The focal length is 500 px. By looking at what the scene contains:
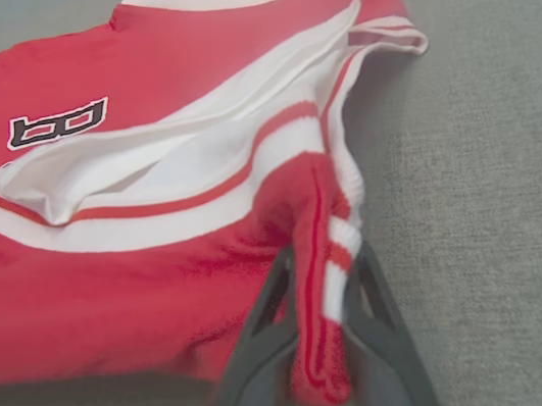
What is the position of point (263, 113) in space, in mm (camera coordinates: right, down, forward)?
(-2, -26, 148)

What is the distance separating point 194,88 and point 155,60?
0.04 m

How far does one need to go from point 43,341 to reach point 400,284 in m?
0.10

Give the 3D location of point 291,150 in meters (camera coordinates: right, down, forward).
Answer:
(0.005, -0.013, 0.123)

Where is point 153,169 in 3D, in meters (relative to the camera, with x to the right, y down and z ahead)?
(-0.038, -0.011, 0.170)

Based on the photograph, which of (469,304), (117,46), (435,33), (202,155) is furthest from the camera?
(117,46)

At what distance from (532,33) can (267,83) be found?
0.341ft

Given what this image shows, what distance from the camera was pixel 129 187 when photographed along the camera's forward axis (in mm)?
170

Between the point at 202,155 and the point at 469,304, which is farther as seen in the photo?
the point at 202,155

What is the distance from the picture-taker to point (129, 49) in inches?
10.27

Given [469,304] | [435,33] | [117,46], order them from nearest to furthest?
1. [469,304]
2. [435,33]
3. [117,46]

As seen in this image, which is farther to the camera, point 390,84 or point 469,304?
point 390,84

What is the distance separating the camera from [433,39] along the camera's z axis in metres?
0.20

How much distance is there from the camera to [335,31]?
18.5 centimetres

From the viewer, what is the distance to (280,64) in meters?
0.18

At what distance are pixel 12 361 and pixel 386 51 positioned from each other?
0.17 metres

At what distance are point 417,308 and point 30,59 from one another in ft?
0.89

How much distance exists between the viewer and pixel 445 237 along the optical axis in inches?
5.67

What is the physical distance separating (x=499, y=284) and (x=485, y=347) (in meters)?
0.02

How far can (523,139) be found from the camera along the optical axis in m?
0.15

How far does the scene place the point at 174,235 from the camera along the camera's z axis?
0.15m

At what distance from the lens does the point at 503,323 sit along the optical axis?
0.411 ft

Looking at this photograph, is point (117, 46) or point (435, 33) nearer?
point (435, 33)
